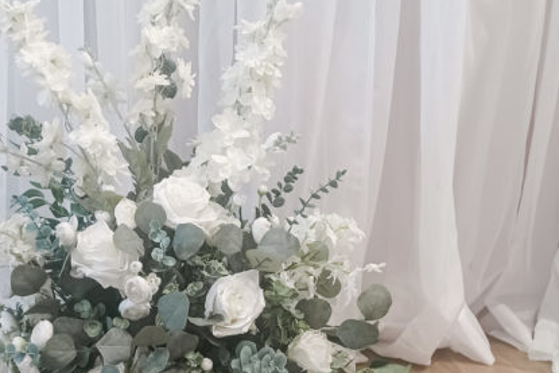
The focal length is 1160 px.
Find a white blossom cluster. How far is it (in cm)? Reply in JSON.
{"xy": [248, 100], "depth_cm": 145.1}
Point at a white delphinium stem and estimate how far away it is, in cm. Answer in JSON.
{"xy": [55, 88], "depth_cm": 139.9}
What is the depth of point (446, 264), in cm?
178.2
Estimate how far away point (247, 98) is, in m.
1.452
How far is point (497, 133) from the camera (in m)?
1.894
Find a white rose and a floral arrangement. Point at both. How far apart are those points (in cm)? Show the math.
White rose: pixel (189, 204), depth ≈ 139.8 cm
Floral arrangement: pixel (166, 279), depth ≈ 144.5 cm
Offset in the image plane ≈ 9.6 cm
Depth offset = 144.5 - 139.8 = 4.7 cm
Distance = √(offset in the image plane² + depth offset²) = √(9.6² + 4.7²) = 10.7 cm
